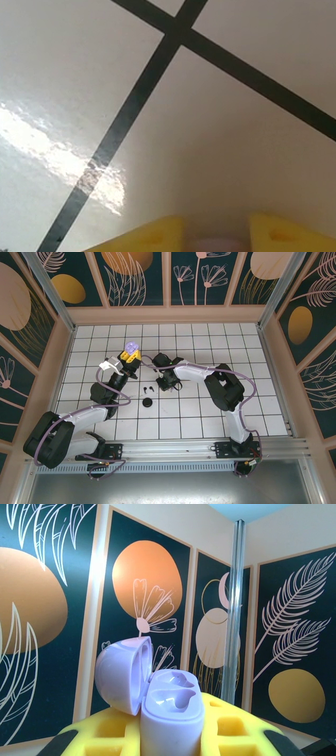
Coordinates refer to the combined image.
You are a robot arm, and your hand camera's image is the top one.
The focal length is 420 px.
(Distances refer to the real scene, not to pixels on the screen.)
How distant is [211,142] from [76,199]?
35 millimetres

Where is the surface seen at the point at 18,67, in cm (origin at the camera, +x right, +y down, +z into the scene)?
(-3.2, -1.3, 9.3)

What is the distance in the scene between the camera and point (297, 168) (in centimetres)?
8.9

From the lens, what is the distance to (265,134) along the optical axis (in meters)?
0.088

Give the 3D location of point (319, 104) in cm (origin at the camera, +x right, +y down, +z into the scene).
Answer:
(3.1, -0.4, 8.4)

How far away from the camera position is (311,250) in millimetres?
74

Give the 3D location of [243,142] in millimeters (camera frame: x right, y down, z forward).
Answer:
(16, 3, 90)

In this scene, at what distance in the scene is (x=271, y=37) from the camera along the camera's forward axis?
3.22 inches

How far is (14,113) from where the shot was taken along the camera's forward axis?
0.097 meters

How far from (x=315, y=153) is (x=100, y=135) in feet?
0.153

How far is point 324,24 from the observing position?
0.079m

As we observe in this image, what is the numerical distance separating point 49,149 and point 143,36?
0.111 ft

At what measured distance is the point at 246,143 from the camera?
90mm

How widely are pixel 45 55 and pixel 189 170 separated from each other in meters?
0.040

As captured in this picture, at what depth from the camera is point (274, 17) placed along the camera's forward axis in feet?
0.264

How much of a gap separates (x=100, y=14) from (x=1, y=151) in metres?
0.040

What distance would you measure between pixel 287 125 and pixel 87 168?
0.045m

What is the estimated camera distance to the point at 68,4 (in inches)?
3.42

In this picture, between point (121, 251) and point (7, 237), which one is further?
point (7, 237)

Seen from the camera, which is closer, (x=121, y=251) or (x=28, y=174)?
(x=121, y=251)
